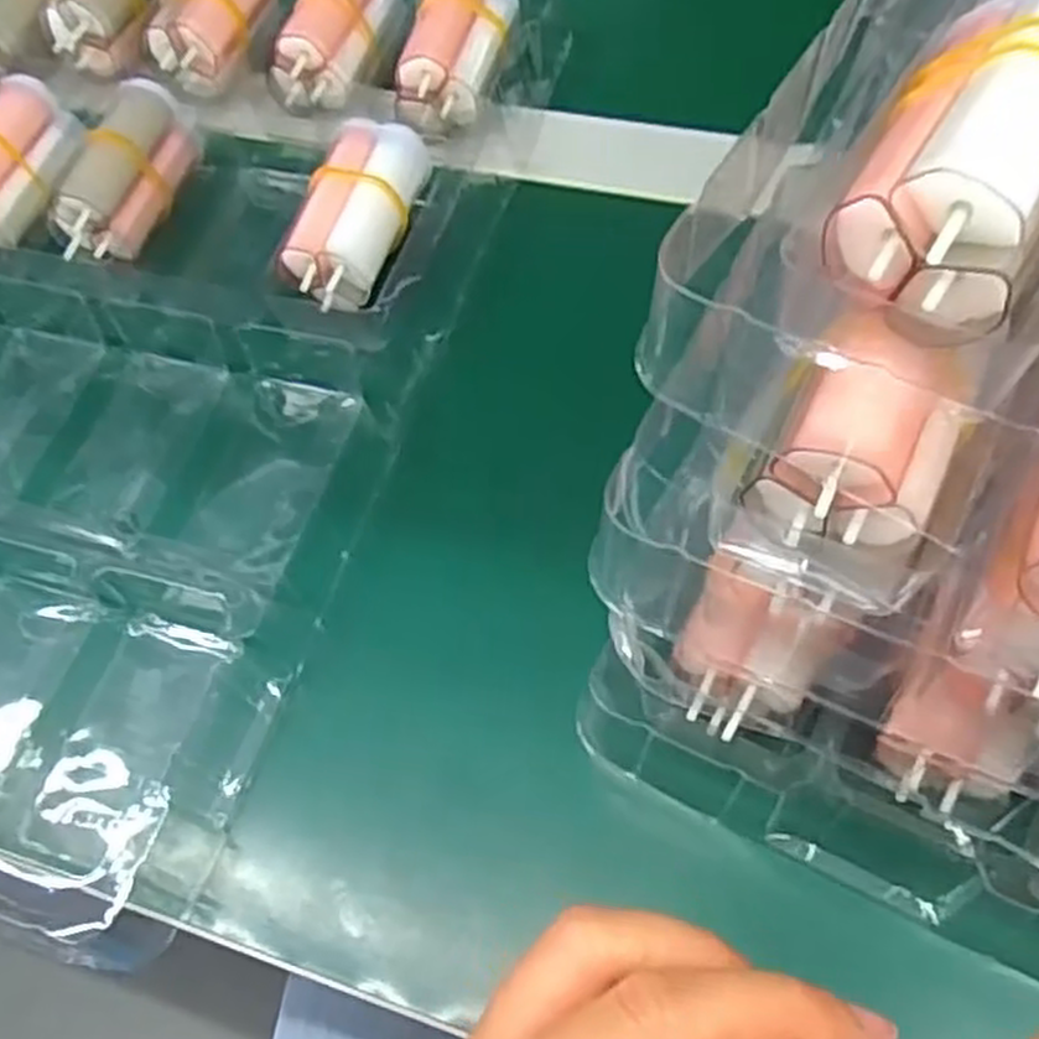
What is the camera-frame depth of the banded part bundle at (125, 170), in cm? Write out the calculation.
Opposite edges: (162, 86), (66, 257)
Real size across the line of sight ≈ 7.4 cm
Size in pixels = sqrt((162 - 66)^2 + (257 - 86)^2) = 196 px
Focal length ≈ 940 px
Depth = focal length * real size / size in pixels = 940 * 7.4 / 196 = 35.5 cm
